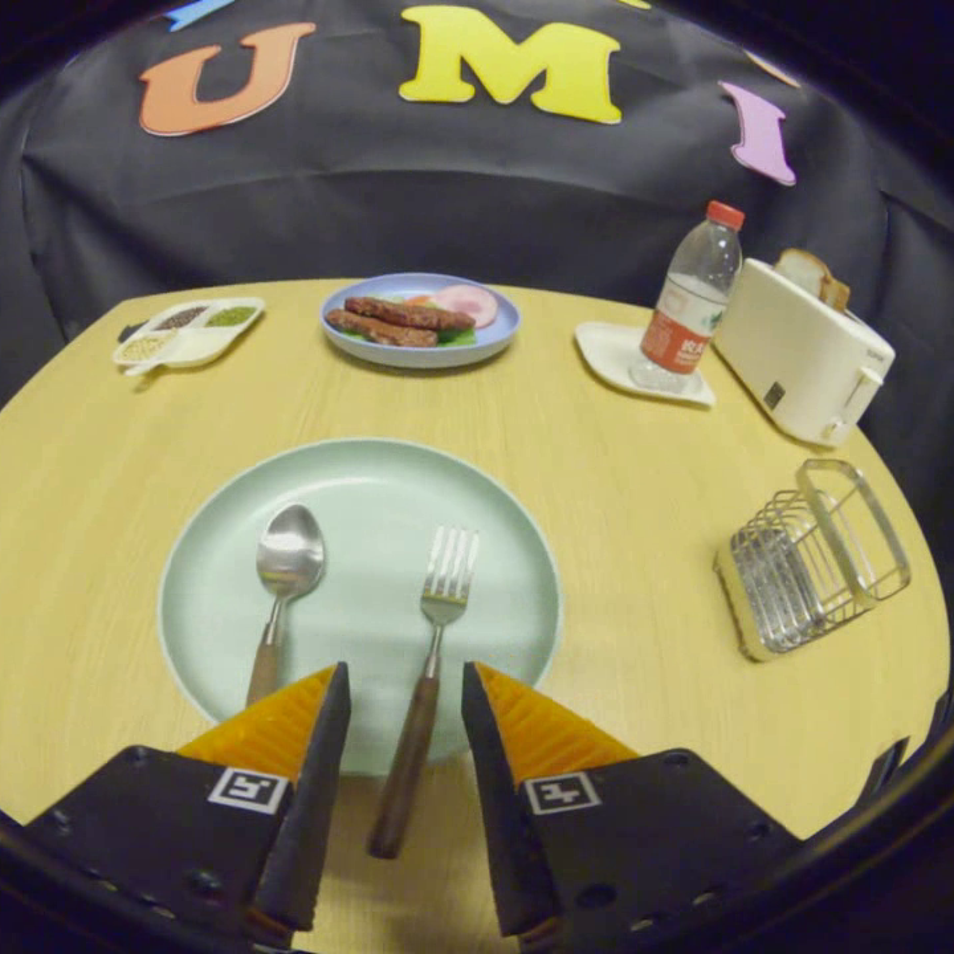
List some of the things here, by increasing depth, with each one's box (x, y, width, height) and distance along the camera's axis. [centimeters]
1. spoon with wooden handle: [246, 504, 80, 202]; 22.9 cm
2. plastic water bottle: [629, 201, 116, 193]; 24.5 cm
3. light green plate: [158, 439, 404, 336]; 26.2 cm
4. brown sausage: [326, 309, 111, 38]; 36.8 cm
5. brown sausage: [344, 297, 130, 33]; 38.0 cm
6. white divided sauce dish: [113, 297, 152, 73]; 39.3 cm
7. blue plate: [318, 273, 204, 95]; 40.6 cm
8. white divided sauce dish: [574, 322, 143, 85]; 40.8 cm

